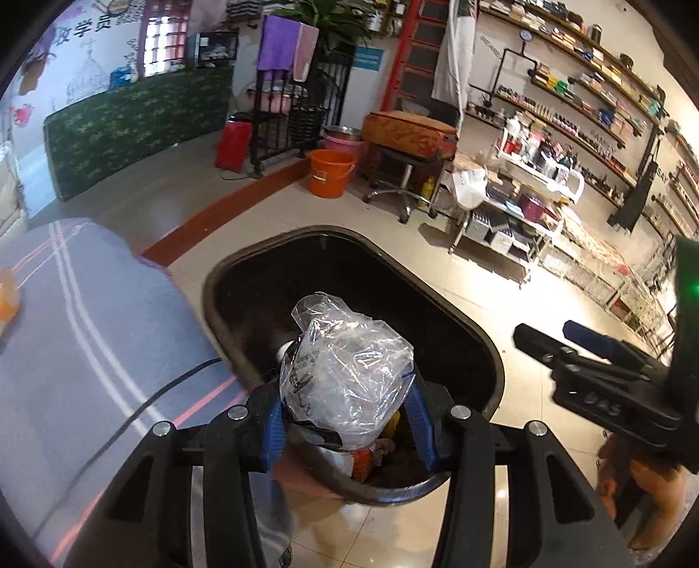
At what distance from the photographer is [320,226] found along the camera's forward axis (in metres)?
0.338

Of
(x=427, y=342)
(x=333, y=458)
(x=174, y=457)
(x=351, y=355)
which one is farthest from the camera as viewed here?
(x=427, y=342)

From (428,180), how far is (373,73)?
1.006 meters

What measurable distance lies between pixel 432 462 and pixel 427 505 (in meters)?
0.778

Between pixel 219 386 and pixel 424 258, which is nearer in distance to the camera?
pixel 219 386

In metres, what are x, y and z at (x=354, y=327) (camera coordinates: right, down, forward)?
(0.001, 0.013, 0.109)

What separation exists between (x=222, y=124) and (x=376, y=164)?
171.4 centimetres

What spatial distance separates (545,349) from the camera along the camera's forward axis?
0.399 ft

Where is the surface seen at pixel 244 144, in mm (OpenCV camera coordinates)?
(-629, -887, 1315)

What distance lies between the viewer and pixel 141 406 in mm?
106

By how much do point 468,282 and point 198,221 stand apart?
53.87 inches

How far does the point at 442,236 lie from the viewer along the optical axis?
156.3cm

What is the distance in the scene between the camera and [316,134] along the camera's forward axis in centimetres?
178.8

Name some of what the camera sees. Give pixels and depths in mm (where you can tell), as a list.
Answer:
- orange bucket (330, 173): 1491 mm
- white cart (524, 205): 1142 mm
- grey-blue striped cloth (88, 328)
- dark oval trash bin (480, 336): 245 mm
- crumpled clear plastic bag (349, 372)
- swivel stool (406, 172): 1569 mm

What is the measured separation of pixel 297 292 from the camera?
1.186ft

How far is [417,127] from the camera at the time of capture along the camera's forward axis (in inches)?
46.71

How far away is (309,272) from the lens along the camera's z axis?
1.156ft
